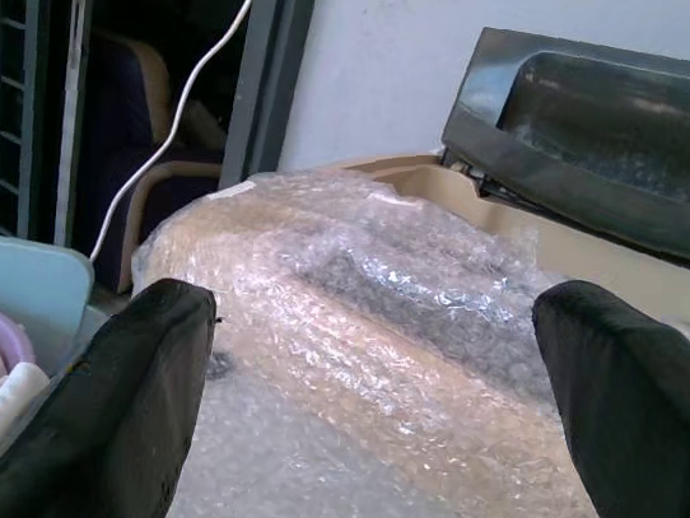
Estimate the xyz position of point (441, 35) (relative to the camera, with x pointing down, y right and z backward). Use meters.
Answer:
(-0.337, 0.145, -0.788)

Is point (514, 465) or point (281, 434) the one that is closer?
point (514, 465)

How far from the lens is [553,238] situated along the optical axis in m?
0.564

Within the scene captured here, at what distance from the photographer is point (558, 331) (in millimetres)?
95

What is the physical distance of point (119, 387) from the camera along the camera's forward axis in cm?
6.2

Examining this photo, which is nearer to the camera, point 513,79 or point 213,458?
point 213,458

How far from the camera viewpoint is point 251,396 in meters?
0.282

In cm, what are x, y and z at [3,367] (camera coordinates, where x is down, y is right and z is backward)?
(11.5, -36.2, -53.9)

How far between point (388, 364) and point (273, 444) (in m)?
0.078

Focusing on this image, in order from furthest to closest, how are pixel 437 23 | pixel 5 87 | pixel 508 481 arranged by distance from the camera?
pixel 5 87 → pixel 437 23 → pixel 508 481

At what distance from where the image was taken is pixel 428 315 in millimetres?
251

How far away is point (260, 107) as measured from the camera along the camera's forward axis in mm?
886

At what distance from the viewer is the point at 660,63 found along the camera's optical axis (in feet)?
1.703

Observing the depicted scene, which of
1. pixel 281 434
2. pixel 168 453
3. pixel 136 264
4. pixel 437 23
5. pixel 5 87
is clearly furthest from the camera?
pixel 5 87

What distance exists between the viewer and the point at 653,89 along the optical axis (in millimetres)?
515

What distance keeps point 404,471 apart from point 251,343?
0.108 meters

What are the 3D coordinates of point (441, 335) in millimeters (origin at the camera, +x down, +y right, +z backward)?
(36, 46, -247)

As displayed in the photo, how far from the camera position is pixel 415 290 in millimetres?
257

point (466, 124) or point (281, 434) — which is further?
point (466, 124)

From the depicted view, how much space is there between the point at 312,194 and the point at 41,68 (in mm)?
1262

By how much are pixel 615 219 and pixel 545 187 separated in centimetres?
7.6

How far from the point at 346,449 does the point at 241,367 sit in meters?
0.080

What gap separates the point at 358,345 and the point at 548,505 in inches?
3.97
